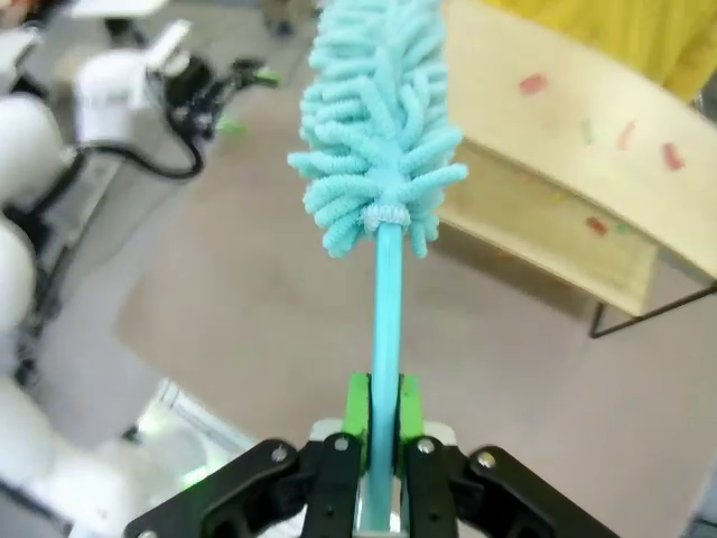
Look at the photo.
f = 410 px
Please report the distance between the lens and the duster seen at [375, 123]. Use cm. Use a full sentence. The distance between the lens and the duster seen at [375, 123] is 13.6 centimetres.
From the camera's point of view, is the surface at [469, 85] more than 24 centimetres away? yes
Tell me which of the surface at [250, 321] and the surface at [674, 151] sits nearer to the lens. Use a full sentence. Looking at the surface at [250, 321] and the surface at [674, 151], what sits nearer the lens is the surface at [674, 151].
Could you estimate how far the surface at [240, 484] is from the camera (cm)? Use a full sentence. The estimated depth of the surface at [240, 484] from the camera is 8.6 centimetres.
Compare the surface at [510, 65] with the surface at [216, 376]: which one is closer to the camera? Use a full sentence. Between the surface at [216, 376] and the surface at [510, 65], the nearer to the camera turns out to be the surface at [510, 65].
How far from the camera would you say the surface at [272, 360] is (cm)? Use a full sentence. The camera is separated from the surface at [272, 360] by 68.0 centimetres.
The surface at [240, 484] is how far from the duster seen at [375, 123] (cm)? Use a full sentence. distance from the duster seen at [375, 123] to the surface at [240, 484] is roughly 11.9 centimetres
